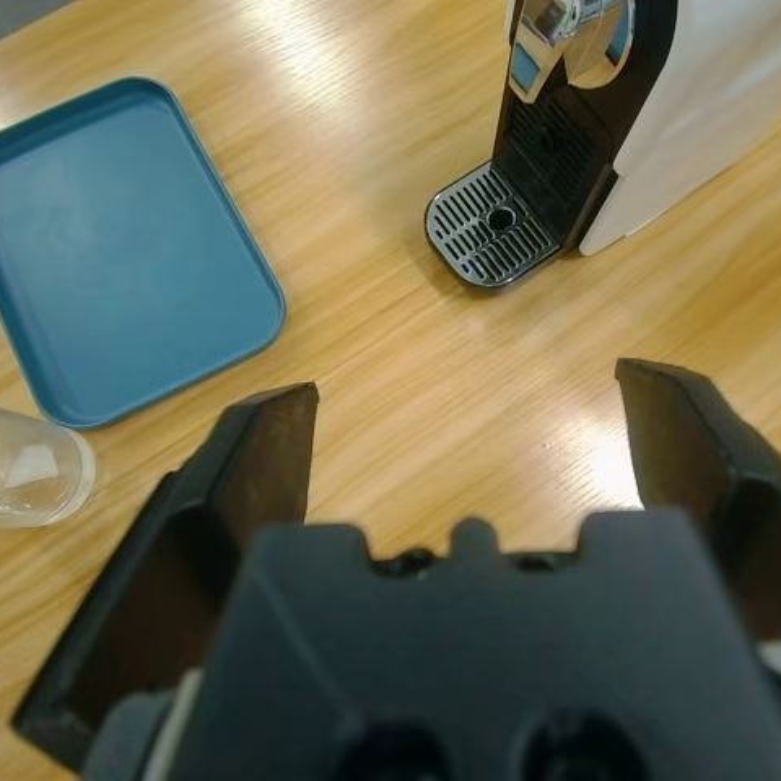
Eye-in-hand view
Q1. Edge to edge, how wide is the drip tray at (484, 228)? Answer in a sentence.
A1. From the image, the width of the drip tray at (484, 228) is estimated at 7.2 cm.

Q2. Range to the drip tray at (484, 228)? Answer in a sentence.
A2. Looking through the camera, the drip tray at (484, 228) is about 34.4 cm away.

